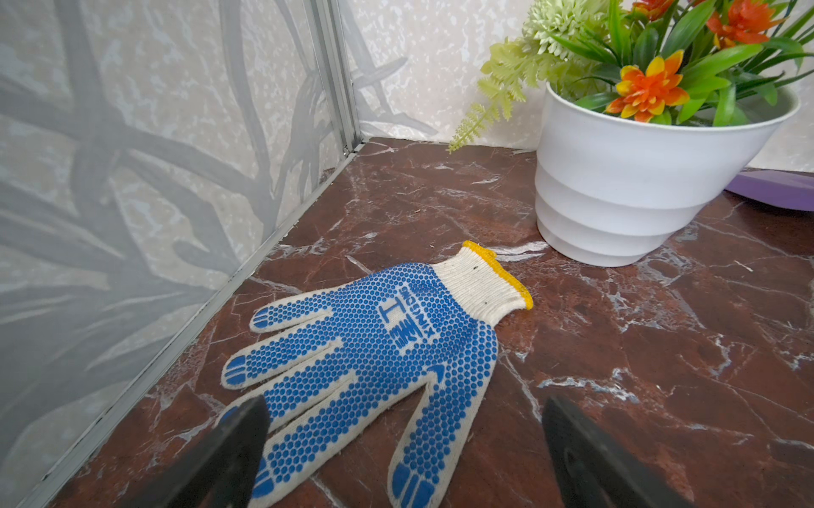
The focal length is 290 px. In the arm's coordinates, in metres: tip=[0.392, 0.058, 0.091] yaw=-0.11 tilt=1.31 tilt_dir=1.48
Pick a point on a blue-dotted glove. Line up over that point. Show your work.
Blue-dotted glove: at (373, 351)
Spot straight below the gripper: (416, 476)
Offset right in the picture ≈ -0.027 m
Offset up in the picture ≈ 0.066 m
Picture right, in the arm's axes = (cos(yaw), sin(yaw)) = (cos(-0.11), sin(-0.11)) = (0.994, -0.110)
Picture up, in the arm's axes = (-sin(yaw), cos(yaw)) = (0.110, 0.994)
Move = offset right × picture right + offset up × picture up = -0.027 × (0.994, -0.110) + 0.066 × (0.110, 0.994) = (-0.020, 0.069) m
Goal = tip + move = (0.392, 0.058) + (-0.020, 0.069) = (0.372, 0.127) m
Length of the move = √((-0.020)² + 0.069²) = 0.072 m
Lined up to begin with (within 0.02 m)? 0.072 ≥ 0.02, so no
